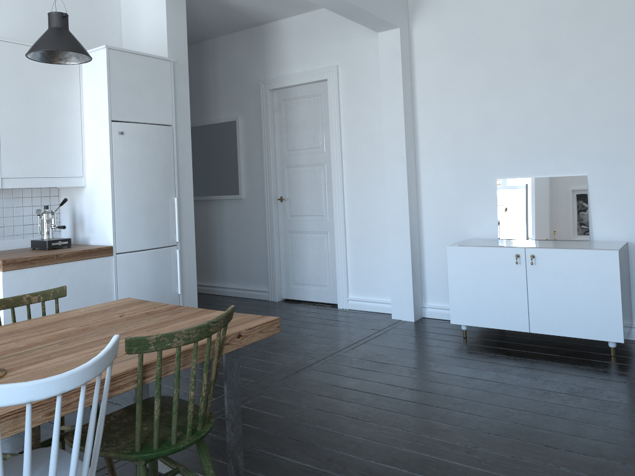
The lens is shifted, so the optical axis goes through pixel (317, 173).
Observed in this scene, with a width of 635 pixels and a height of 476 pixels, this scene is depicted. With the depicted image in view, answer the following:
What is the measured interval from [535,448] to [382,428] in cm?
73

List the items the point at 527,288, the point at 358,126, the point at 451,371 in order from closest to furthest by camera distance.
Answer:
the point at 451,371, the point at 527,288, the point at 358,126

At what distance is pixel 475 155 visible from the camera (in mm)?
4747

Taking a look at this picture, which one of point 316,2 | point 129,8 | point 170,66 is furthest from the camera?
point 129,8

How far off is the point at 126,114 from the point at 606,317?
373cm

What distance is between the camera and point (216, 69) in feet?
21.6

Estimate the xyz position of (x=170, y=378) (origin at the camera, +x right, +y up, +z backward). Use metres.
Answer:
(-0.99, -1.39, -3.68)

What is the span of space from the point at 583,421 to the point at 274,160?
159 inches

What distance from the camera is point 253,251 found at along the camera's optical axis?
6.25 meters

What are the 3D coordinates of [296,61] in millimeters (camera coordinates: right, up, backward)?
(-230, 1206, -5881)

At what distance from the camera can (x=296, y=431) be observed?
2.80 metres

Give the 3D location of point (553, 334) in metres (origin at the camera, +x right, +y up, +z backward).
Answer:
(1.67, -1.14, -3.86)

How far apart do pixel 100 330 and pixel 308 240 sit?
3.76 metres

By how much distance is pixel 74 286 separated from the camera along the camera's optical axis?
3776 mm

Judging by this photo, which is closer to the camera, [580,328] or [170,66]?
[580,328]

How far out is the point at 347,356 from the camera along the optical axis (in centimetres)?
397

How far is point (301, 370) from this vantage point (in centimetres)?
372

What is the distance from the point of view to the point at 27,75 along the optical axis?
3.90m

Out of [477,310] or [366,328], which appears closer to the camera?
[477,310]

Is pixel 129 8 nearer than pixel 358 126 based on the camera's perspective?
Yes

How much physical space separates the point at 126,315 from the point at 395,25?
138 inches

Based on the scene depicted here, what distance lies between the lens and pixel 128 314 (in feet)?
8.02

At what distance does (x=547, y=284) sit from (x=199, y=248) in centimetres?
423
